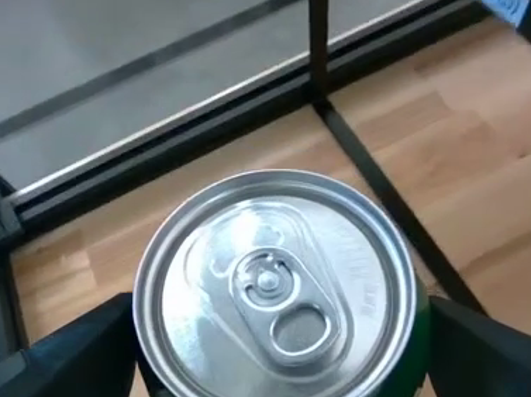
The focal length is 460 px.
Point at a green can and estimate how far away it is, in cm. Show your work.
Position in the image: (273, 316)
Edge pixels: (134, 323), (430, 323)
Size in the image = 430 - 134 = 296 px
Physical size ≈ 5.8 cm
Distance from the camera = focal length × physical size / size in the image = 460 × 5.8 / 296 = 9.0 cm
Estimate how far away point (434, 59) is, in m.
0.283
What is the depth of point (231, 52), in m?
1.475
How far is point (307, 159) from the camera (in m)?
0.267
